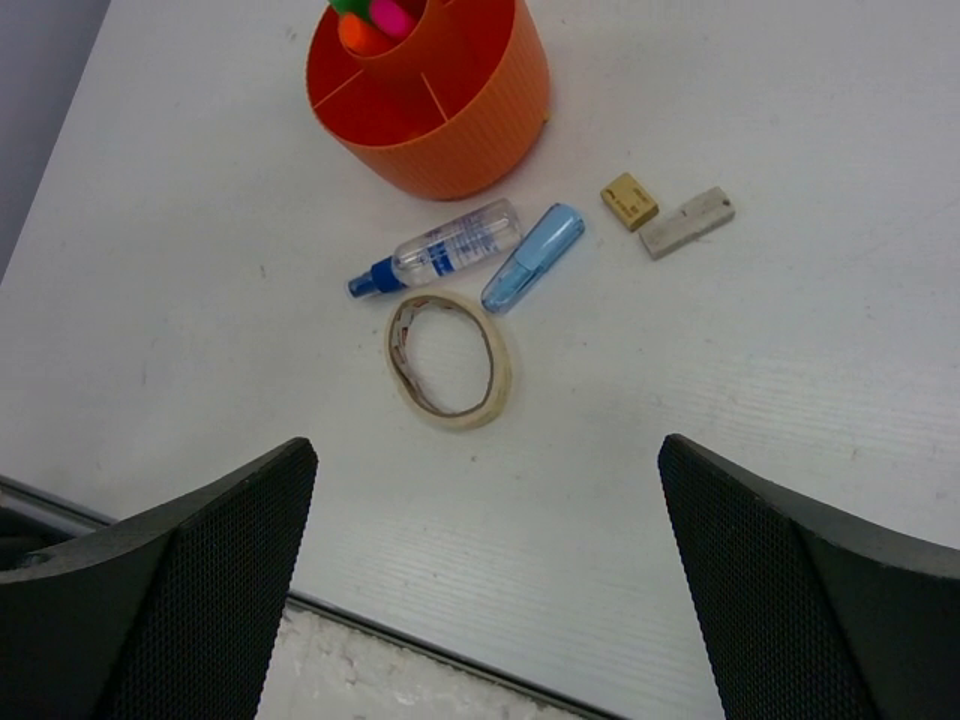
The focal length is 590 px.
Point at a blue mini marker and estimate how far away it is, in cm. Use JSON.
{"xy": [561, 225], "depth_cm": 37.7}
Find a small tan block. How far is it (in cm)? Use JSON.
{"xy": [624, 195], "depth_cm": 36.9}
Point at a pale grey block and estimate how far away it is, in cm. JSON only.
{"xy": [708, 210], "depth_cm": 34.8}
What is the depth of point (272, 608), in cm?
12.1
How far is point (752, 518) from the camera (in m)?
0.099
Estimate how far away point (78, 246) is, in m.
0.586
